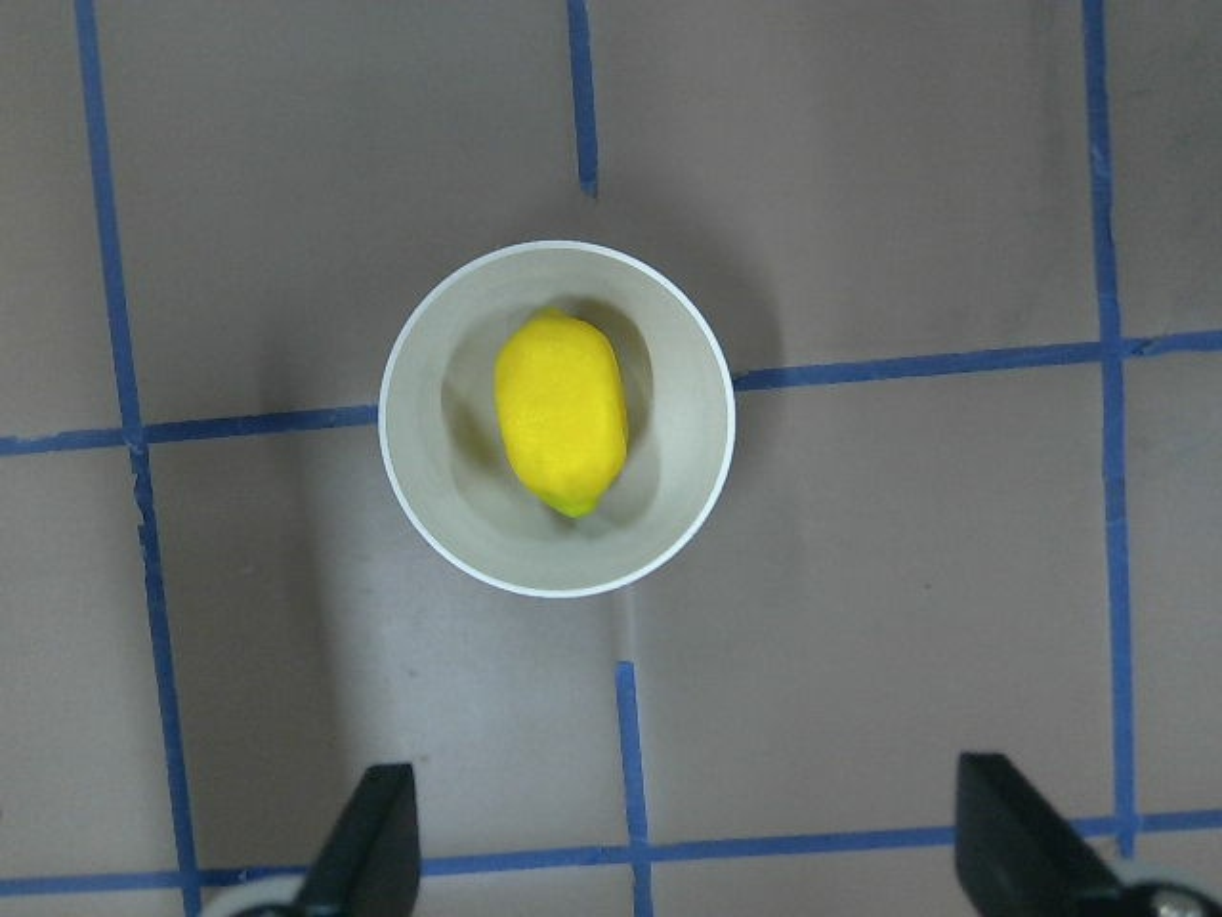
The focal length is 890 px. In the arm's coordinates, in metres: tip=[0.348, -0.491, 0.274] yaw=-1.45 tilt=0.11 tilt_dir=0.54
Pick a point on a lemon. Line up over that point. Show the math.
Lemon: pixel (562, 411)
Spot straight below the gripper: (668, 568)
Offset right in the image ≈ -0.046 m
Offset up in the image ≈ 0.079 m
Image right, in the arm's axes = (cos(yaw), sin(yaw)) = (cos(-1.45), sin(-1.45)) = (0.121, -0.993)
Image up, in the arm's axes = (-sin(yaw), cos(yaw)) = (0.993, 0.121)
Move = offset right · image right + offset up · image up = -0.046 · (0.121, -0.993) + 0.079 · (0.993, 0.121) = (0.073, 0.055) m
Goal = tip + move = (0.348, -0.491) + (0.073, 0.055) = (0.421, -0.436) m
Length of the move = √(0.073² + 0.055²) = 0.091 m
Lined up to begin with (within 0.02 m)? 0.091 ≥ 0.02, so no
